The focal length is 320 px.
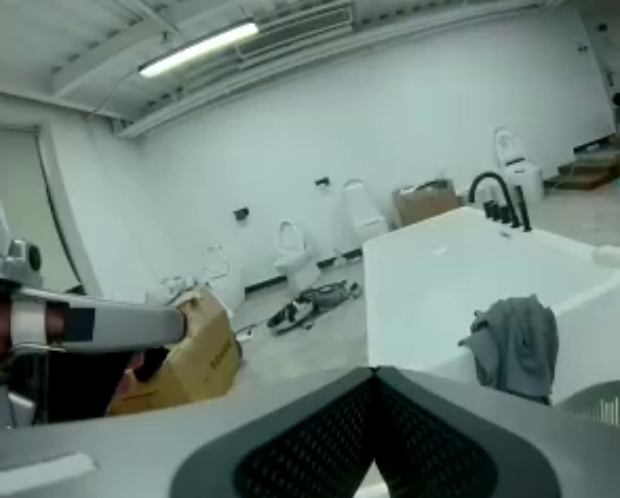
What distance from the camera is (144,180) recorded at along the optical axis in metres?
4.01

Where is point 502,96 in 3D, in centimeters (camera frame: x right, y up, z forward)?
(244.0, 198.0, 333.8)

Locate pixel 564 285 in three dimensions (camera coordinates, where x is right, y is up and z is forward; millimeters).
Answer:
(783, -136, 804)

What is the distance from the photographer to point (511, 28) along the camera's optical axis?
3121 mm

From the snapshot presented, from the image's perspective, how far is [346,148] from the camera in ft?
12.36

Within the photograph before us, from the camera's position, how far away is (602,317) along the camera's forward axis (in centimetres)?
55.2

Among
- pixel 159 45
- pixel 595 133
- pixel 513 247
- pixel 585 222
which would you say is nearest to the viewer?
pixel 513 247

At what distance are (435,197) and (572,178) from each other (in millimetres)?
1842

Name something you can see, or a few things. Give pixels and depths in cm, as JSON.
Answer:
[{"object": "cloth", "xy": [511, 345], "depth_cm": 54.3}]

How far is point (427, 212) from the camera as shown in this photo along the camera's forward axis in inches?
119.10

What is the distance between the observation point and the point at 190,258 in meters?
4.30

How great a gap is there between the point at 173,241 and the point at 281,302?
1.90 m

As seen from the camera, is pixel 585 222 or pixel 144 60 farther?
pixel 144 60

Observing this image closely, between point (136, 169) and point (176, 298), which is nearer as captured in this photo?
point (176, 298)

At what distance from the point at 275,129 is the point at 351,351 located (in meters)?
2.92

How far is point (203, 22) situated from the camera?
8.606 feet

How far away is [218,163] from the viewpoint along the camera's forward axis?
13.148 ft

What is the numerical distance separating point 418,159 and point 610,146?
2.69m
